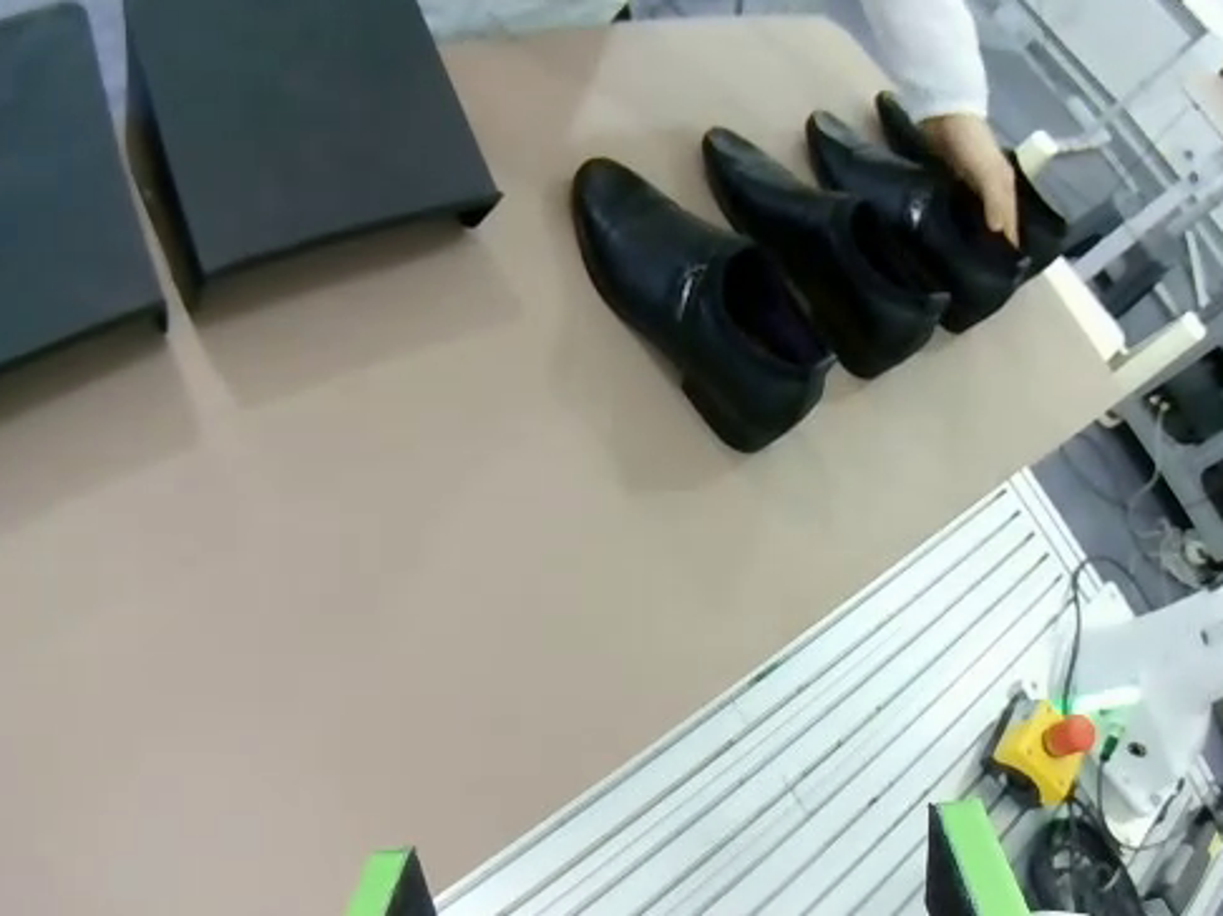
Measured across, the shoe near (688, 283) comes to one hundred two millimetres.
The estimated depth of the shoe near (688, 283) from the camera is six hundred eight millimetres.
